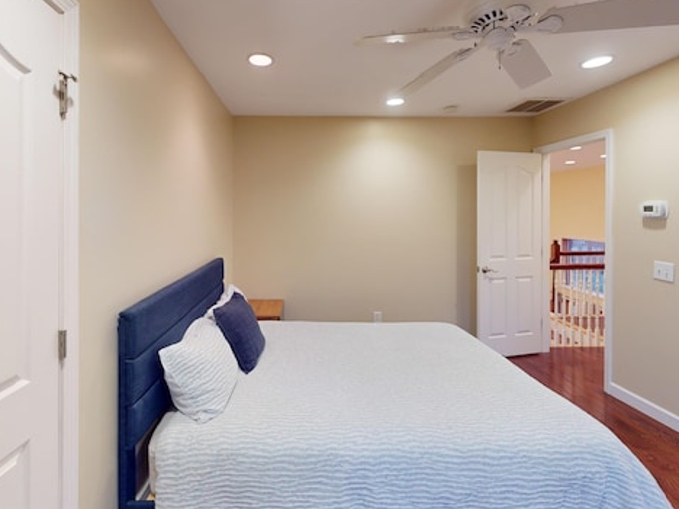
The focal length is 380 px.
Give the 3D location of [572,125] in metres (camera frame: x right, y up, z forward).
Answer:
(2.09, 1.17, 3.67)

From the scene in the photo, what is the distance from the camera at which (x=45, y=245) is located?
1052mm

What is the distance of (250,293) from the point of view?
3.87 m

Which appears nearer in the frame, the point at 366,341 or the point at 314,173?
the point at 366,341

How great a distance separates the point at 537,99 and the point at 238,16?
2.79m

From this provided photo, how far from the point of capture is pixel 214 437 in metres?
1.41

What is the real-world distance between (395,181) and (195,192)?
216cm

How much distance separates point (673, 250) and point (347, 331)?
89.6 inches

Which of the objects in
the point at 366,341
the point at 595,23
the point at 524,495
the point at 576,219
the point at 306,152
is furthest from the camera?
the point at 576,219

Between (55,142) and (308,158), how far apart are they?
9.57 feet

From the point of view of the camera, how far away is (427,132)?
404 centimetres

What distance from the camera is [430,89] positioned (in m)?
3.19

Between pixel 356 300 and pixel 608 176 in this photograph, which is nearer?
pixel 608 176

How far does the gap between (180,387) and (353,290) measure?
262 cm

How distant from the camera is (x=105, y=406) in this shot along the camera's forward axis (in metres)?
1.36

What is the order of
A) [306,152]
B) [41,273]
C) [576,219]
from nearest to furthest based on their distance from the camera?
[41,273]
[306,152]
[576,219]

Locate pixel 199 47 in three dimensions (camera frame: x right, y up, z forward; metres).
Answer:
(-0.87, 1.28, 2.29)

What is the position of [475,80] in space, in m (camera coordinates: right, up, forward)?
(1.02, 1.34, 3.04)

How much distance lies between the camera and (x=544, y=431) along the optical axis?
1.52m

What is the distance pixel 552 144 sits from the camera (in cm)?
392

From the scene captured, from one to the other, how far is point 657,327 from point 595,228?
4.87 m

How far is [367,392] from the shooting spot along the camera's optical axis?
5.93ft

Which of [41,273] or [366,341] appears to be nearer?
[41,273]
